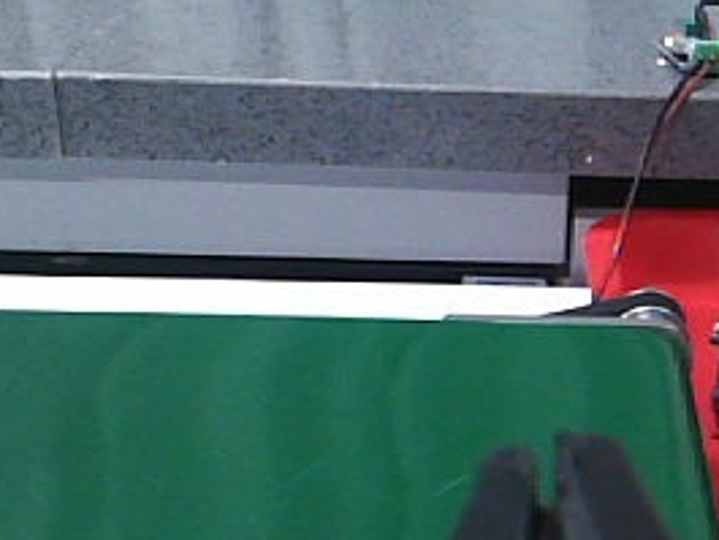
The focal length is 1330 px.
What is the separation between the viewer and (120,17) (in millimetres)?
677

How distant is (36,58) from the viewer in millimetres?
610

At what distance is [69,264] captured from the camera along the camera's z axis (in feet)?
2.12

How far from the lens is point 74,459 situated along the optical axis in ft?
1.21

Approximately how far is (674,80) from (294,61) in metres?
0.17

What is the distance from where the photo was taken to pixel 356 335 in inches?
16.60

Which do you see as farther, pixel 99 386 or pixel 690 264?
pixel 690 264

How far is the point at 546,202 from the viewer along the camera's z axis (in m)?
0.60

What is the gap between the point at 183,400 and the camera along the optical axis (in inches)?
15.46

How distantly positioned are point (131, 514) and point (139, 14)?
39.0 centimetres

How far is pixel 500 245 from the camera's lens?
61.3 centimetres

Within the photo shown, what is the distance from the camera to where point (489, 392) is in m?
0.39

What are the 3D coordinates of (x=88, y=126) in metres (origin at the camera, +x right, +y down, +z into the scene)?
(-0.116, -0.063, 0.597)

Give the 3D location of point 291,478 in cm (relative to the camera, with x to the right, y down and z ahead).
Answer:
(-1.7, 5.4, 35.5)

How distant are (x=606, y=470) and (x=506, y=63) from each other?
1.675 ft

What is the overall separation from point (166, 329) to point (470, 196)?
0.683 feet

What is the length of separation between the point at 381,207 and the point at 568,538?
515 millimetres

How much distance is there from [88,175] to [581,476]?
0.53 m

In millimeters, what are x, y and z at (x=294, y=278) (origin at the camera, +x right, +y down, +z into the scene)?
(-30, 4, 634)
